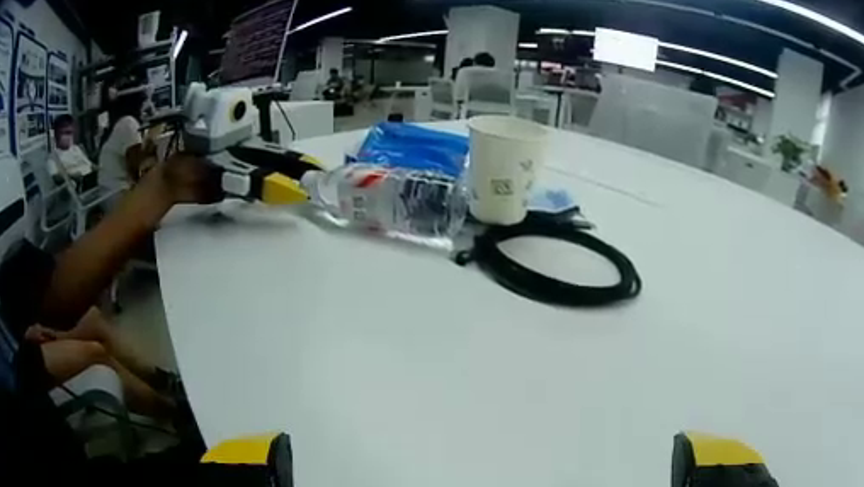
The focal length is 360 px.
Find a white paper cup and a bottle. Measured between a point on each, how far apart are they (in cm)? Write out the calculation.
White paper cup: at (504, 143), depth ≈ 26.7 cm
Bottle: at (371, 196), depth ≈ 29.9 cm
Gap in the image plane ≈ 11.7 cm
Depth gap = 29.9 - 26.7 = 3.2 cm
Total distance = √(gap in the image plane² + depth gap²) = √(11.7² + 3.2²) = 12.1 cm
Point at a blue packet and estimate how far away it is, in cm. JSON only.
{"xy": [395, 143], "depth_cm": 37.6}
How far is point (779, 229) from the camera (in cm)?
56.0
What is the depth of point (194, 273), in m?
0.243
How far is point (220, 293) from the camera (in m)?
0.223
